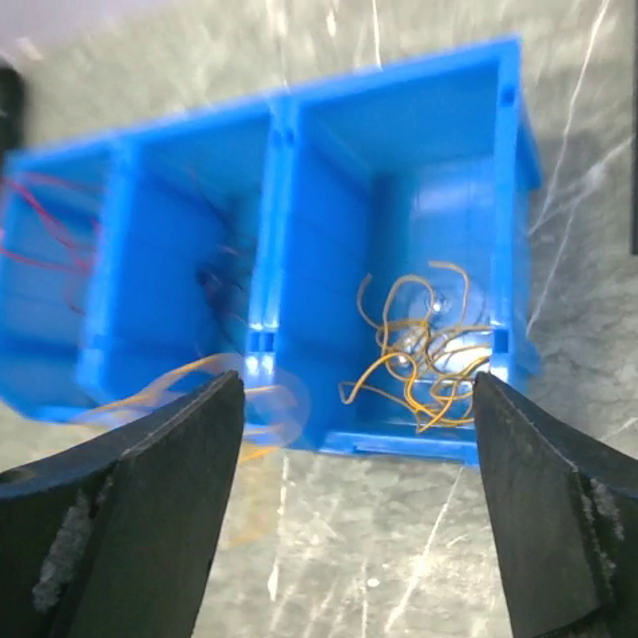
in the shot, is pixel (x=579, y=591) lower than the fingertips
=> Yes
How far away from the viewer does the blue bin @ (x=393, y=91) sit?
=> 32.7 cm
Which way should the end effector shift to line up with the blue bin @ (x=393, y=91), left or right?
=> Right
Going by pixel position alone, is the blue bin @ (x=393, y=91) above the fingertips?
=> Yes
